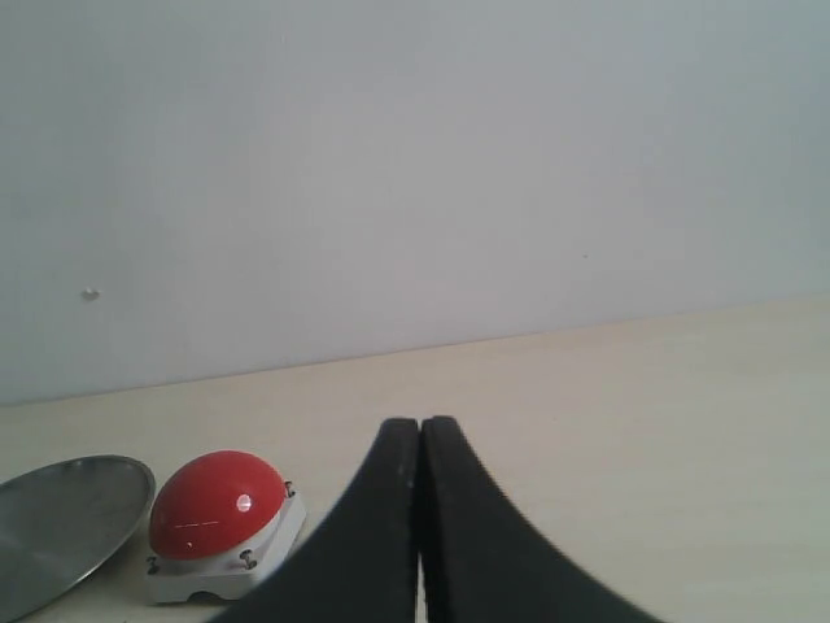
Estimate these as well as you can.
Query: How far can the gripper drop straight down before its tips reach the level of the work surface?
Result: The drop is 22.5 centimetres.
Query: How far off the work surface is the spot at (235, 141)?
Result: It's 25.4 centimetres up.
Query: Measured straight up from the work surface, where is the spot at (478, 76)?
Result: It's 27.0 centimetres up.
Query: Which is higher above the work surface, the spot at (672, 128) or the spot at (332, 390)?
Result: It's the spot at (672, 128).
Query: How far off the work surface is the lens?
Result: The camera is at 29.6 centimetres.
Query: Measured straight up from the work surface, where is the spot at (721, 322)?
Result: It's 0.0 centimetres up.
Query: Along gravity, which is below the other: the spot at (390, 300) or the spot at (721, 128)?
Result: The spot at (390, 300) is lower.
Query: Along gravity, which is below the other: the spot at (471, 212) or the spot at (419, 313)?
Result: The spot at (419, 313) is lower.
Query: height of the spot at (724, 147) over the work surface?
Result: It's 16.5 centimetres up.
